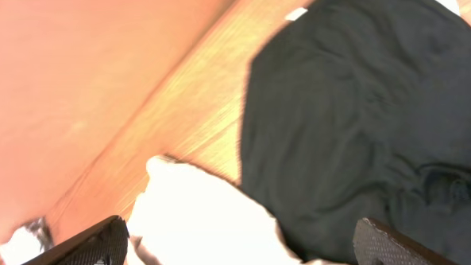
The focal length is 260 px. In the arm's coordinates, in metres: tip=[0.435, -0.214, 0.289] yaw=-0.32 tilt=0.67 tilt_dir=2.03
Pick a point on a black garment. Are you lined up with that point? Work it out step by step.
Black garment: pixel (368, 133)
Where the gripper would land, going straight down: (343, 168)
Error right in the picture ~ 0.030 m
Error up in the picture ~ 0.044 m
Picture right, in the arm's axes = (cos(yaw), sin(yaw)) = (cos(-0.32), sin(-0.32)) = (0.949, -0.315)
Picture up, in the arm's axes = (-sin(yaw), cos(yaw)) = (0.315, 0.949)
Move = error right * picture right + error up * picture up = 0.030 * (0.949, -0.315) + 0.044 * (0.315, 0.949) = (0.042, 0.032) m
Goal = tip + move = (0.435, -0.214) + (0.042, 0.032) = (0.477, -0.182) m
Distance to move = sqrt(0.042**2 + 0.032**2) = 0.053 m
Lined up (within 0.02 m)? 0.053 >= 0.02, so no
